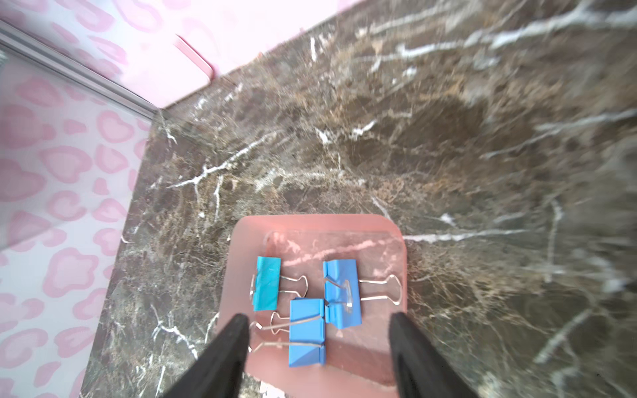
Of the two, the point at (106, 196) and the point at (318, 120), the one nearest the camera is the point at (318, 120).
Of the two, the point at (95, 285) and the point at (492, 352), the one nearest the camera is the point at (492, 352).
Of the two, the point at (531, 129) and the point at (318, 152), the one nearest the camera is the point at (531, 129).
The point at (530, 218) appears at a camera distance of 15.5 cm.
